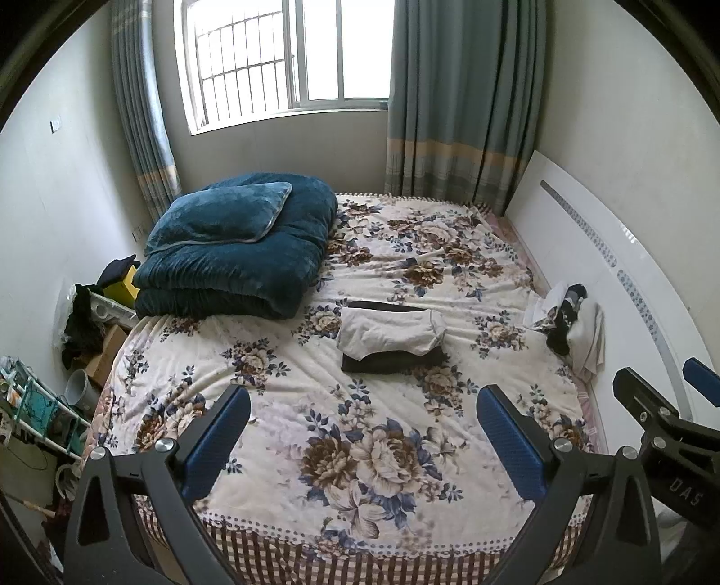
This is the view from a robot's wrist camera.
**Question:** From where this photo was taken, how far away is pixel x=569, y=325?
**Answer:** approx. 0.71 meters

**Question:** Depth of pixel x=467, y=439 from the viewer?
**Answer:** approx. 0.61 meters

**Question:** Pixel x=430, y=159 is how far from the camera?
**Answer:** approx. 1.36 meters

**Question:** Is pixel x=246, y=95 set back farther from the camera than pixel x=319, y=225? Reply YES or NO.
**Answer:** YES

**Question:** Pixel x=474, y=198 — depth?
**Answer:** approx. 1.47 meters

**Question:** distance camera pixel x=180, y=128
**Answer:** approx. 1.25 meters

